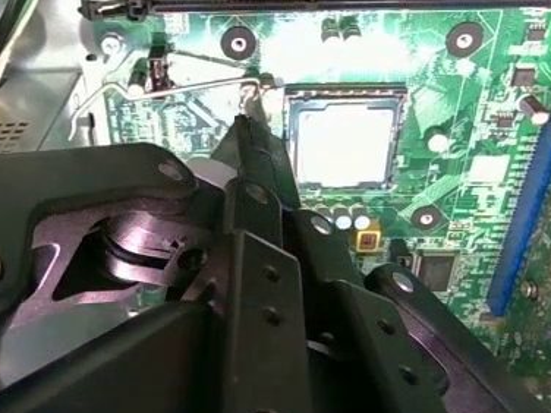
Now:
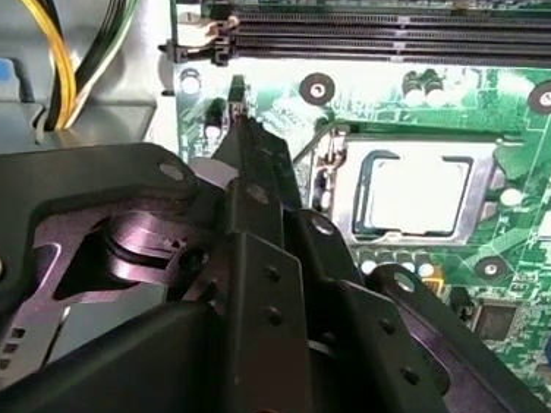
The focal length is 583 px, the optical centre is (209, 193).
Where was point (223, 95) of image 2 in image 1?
[144, 54]
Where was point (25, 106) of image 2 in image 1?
out of view
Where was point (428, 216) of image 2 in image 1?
[360, 167]
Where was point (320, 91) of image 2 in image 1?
[241, 45]
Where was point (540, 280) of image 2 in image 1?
[474, 227]
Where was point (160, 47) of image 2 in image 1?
[78, 10]
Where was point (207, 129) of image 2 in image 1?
[131, 90]
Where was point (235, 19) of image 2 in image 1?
out of view
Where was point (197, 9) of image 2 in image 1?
out of view
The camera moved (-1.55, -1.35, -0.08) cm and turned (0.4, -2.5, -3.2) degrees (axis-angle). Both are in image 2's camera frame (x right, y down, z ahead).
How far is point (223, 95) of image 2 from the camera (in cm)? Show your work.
Same point in image 1: (144, 54)
Lens distortion: small
Without the rotation = (144, 54) rotated by (-0.4, 2.5, 3.2) degrees = (177, 56)
Parallax in x = 177 − 223 = -46 px
Pixels from centre = 177 − 209 = -32 px
Depth = (focal length × move right − pixels from centre × move ahead) ÷ parallax = (583 × (-1.55) − (-32) × (-0.08)) ÷ (-46) = (-903.65 − 2.56) ÷ (-46) = -906.21 ÷ (-46) = 19.7 cm
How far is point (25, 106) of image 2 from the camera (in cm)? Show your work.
Same point in image 1: out of view, so can't triangulate
Depth ≈ 22.2 cm
